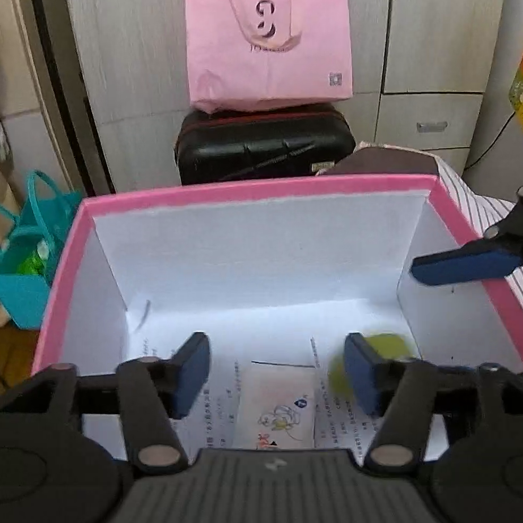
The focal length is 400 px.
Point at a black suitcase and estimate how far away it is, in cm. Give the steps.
Pixel: (302, 140)
Endpoints: (174, 149), (352, 136)
Span in the image = √((352 - 174)² + (149 - 136)²) = 178 px
Actual span ≈ 35.4 cm
Distance from the camera = focal length × actual span / span in the image = 400 × 35.4 / 178 = 79.6 cm
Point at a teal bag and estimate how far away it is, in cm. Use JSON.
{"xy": [40, 226], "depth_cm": 71.9}
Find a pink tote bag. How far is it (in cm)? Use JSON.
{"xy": [267, 42], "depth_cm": 67.4}
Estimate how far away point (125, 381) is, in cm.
9.2
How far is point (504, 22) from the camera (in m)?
0.81
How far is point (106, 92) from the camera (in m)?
0.79
